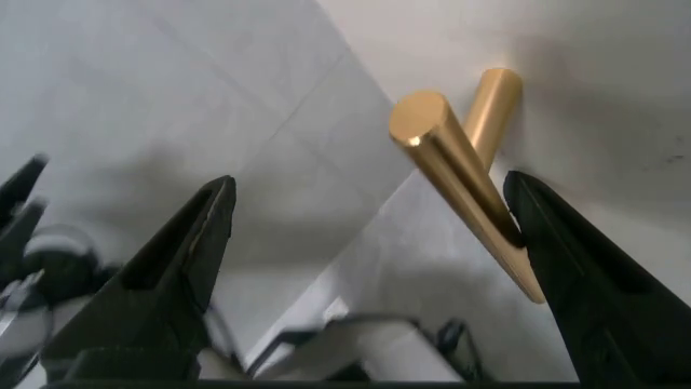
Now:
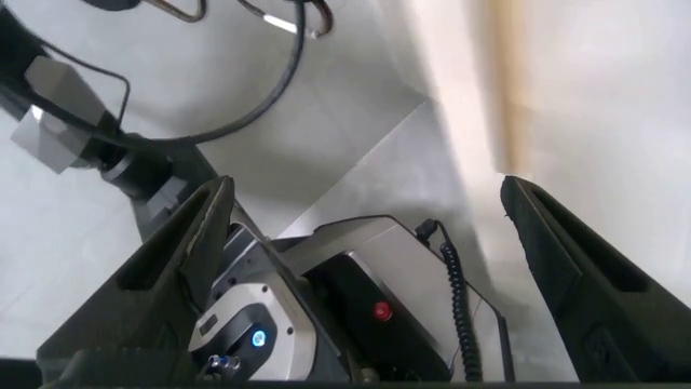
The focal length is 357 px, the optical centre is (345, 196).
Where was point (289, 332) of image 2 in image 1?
out of view
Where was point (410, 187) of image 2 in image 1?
[437, 242]
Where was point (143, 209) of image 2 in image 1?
hidden
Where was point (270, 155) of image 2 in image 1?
[277, 226]
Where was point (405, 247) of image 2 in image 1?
[426, 356]
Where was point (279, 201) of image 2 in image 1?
[295, 265]
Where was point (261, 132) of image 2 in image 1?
[263, 208]
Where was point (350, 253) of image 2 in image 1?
[363, 363]
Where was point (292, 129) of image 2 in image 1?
[296, 198]
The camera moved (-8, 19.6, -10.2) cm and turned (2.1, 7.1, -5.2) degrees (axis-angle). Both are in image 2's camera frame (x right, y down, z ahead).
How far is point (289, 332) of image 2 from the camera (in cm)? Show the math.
Match in image 1: out of view, so can't triangulate
Depth ≈ 44.3 cm
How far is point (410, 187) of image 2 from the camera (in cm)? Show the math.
Match in image 1: (437, 242)
Lens distortion: small
Corrected for the turn = (437, 242) rotated by (-2.1, -7.1, 5.2) degrees = (386, 260)
Parallax in y = 260 - 187 = 73 px
Pixels from centre = 260 - 196 = 64 px
Depth = (focal length · move down - pixels from centre · move ahead) / parallax = (357 · 19.6 - 64 · (-10.2)) / 73 = (6997.2 - (-652.8)) / 73 = 7650 / 73 = 104.8 cm
